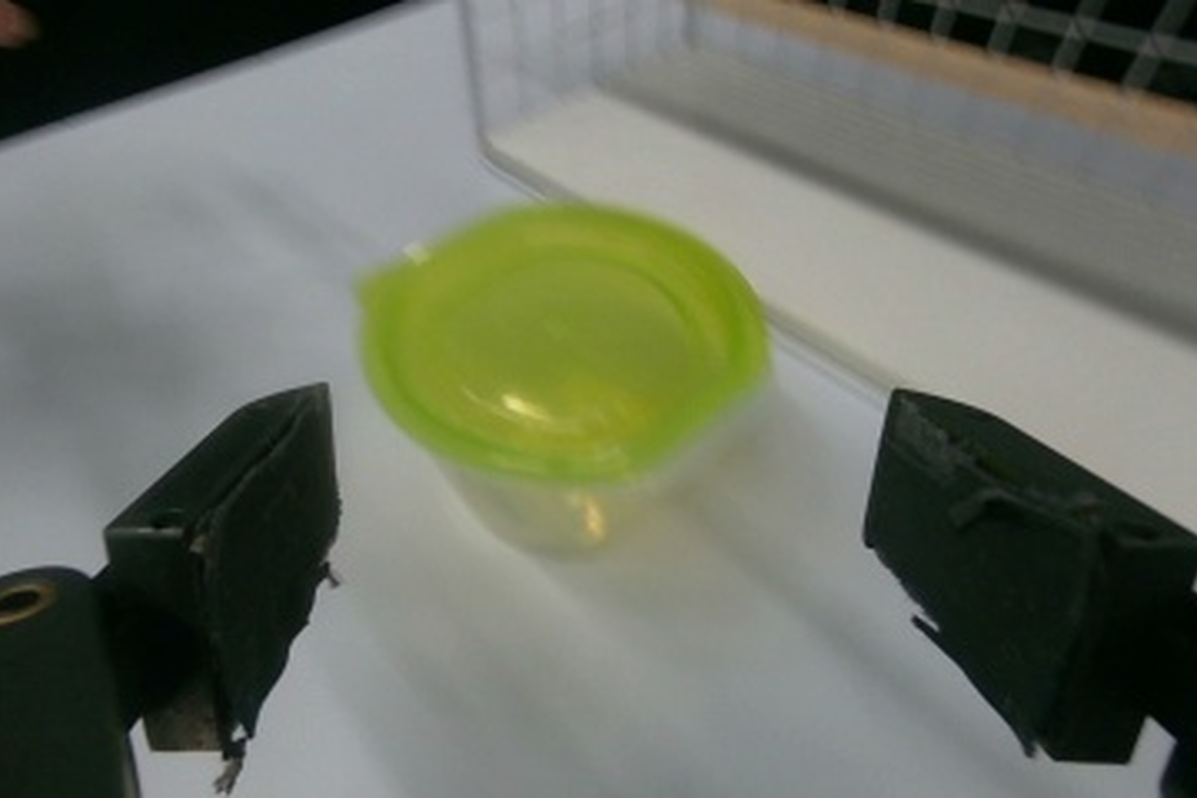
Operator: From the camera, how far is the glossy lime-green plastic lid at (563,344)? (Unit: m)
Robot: Looks like 0.195 m.
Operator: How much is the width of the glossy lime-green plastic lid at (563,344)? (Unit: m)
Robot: That'd be about 0.103 m.
